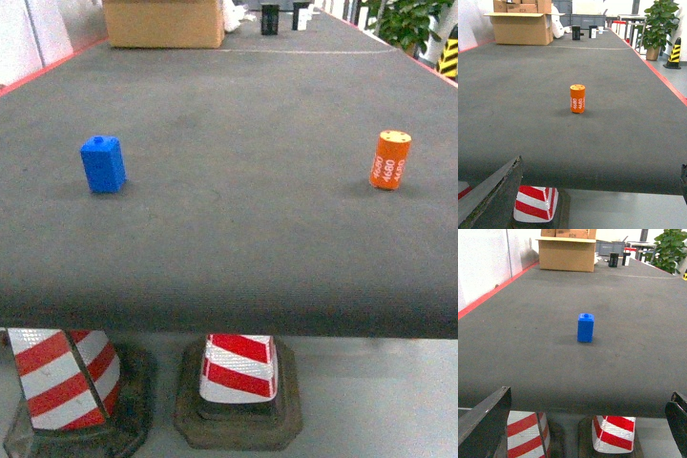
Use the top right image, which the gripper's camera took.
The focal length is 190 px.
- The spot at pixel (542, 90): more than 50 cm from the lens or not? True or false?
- True
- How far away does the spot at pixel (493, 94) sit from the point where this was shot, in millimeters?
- About 737 mm
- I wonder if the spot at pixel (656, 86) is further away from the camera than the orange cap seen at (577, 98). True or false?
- True
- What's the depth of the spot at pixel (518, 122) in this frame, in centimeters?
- About 55.6 cm
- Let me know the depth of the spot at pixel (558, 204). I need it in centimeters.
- About 117.9 cm
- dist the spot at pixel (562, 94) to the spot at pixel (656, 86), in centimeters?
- About 42.9 cm
